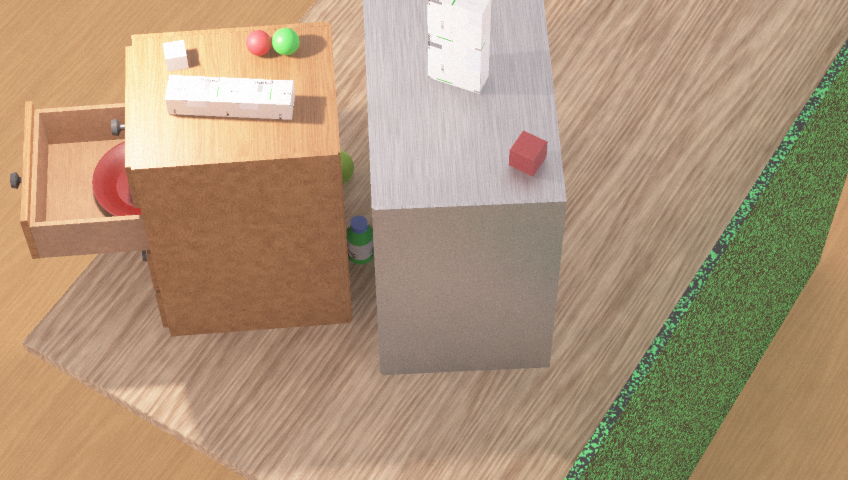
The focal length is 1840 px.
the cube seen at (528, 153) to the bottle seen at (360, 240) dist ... 56 centimeters
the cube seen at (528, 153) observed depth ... 274 centimeters
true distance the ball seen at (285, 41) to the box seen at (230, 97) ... 14 centimeters
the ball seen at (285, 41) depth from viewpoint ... 287 centimeters
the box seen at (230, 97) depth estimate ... 281 centimeters
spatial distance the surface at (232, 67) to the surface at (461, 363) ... 65 centimeters
